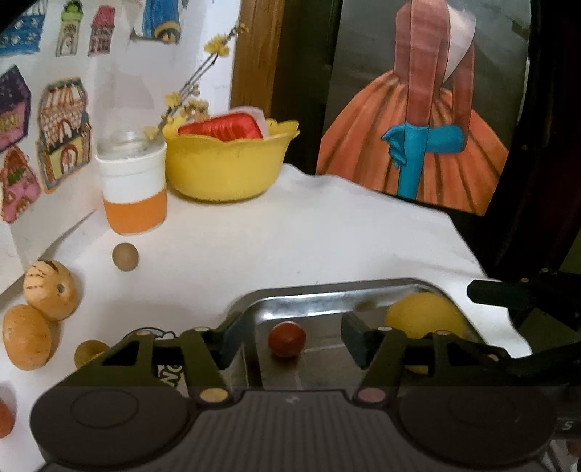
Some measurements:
<question>Judge whether the steel tray at x=326, y=290 lies more than 37 centimetres away from the camera. Return a boolean.</question>
<answer>false</answer>
<question>Judge whether the yellow bowl at x=225, y=163 lies more than 10 centimetres away from the camera. Return a boolean.</question>
<answer>true</answer>
<question>Judge whether the orange-and-white cup at x=133, y=189 lies more than 60 centimetres away from the camera. Return a boolean.</question>
<answer>false</answer>
<question>Judge whether the small brown ball at x=125, y=256 lies more than 9 centimetres away from the camera. Return a boolean.</question>
<answer>true</answer>
<question>Judge whether the small red-brown fruit at x=286, y=340 lies more than 7 centimetres away from the camera. Return a boolean.</question>
<answer>true</answer>
<question>Judge whether the surface at x=218, y=150 lies more than 43 centimetres away from the camera. Return a boolean.</question>
<answer>false</answer>
<question>What's the depth to the surface at x=133, y=430? Write numbers in words.</question>
<answer>four centimetres</answer>
